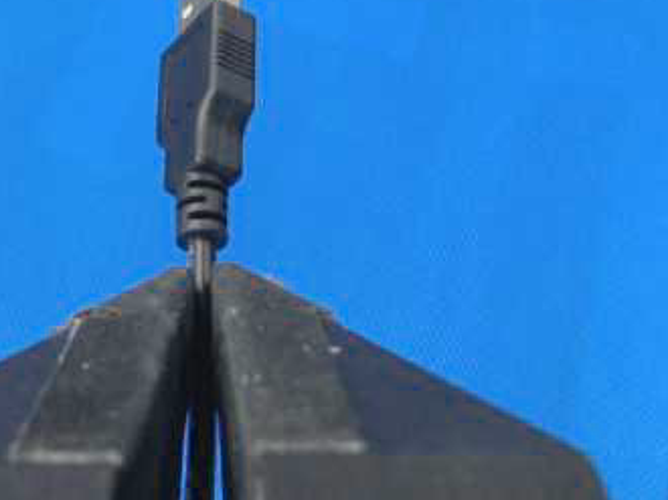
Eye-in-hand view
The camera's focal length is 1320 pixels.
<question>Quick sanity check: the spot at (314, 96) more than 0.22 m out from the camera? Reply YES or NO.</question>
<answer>YES</answer>
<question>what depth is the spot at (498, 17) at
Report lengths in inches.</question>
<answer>About 12.5 in from the camera.</answer>
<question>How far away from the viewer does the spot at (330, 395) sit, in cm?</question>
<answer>Somewhere near 10.8 cm.</answer>
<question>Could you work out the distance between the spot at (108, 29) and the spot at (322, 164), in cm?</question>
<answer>I'd say 6.0 cm.</answer>
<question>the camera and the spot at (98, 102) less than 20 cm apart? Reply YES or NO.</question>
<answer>NO</answer>
